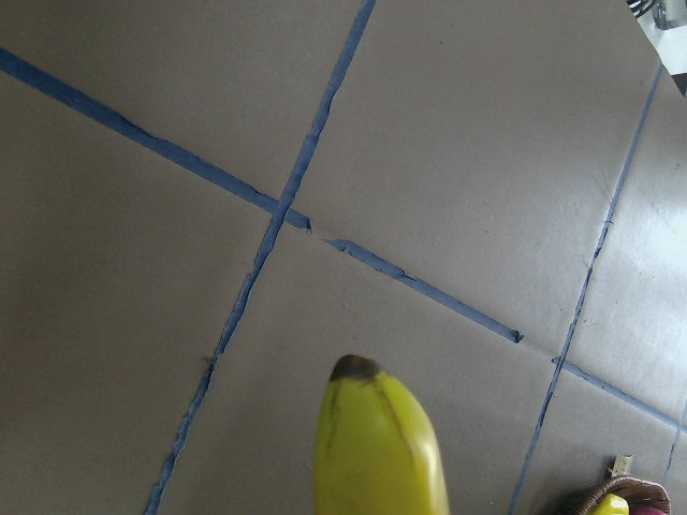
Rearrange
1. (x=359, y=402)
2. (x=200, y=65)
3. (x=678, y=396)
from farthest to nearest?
(x=678, y=396) → (x=200, y=65) → (x=359, y=402)

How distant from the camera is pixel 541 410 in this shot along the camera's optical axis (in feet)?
1.82

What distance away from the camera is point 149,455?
0.31 m

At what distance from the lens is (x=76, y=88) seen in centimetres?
26.3

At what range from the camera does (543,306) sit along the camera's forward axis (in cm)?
53.4

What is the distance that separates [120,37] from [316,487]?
252 millimetres

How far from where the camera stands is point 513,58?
45.8 cm

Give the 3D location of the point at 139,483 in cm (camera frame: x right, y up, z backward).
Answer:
(-12.6, -13.7, -30.6)

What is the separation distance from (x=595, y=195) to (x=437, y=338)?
0.28m

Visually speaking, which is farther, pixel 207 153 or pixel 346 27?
pixel 346 27

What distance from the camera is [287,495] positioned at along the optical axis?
14.58 inches

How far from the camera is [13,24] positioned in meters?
0.24

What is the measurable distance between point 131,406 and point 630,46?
2.065 ft

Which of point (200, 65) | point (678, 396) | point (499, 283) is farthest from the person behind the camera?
point (678, 396)

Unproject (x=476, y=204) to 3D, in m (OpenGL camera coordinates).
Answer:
(0.120, 0.051, -0.453)

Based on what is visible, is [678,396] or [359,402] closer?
[359,402]

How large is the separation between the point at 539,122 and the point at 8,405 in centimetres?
48.4

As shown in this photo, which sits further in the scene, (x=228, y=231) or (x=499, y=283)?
(x=499, y=283)

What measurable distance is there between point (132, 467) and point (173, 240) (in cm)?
14.0

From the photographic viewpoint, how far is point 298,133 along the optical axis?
1.118 feet

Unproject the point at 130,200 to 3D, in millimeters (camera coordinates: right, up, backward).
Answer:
(-122, 34, -284)

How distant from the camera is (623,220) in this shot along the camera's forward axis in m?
0.61

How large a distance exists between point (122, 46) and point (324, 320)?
8.56 inches
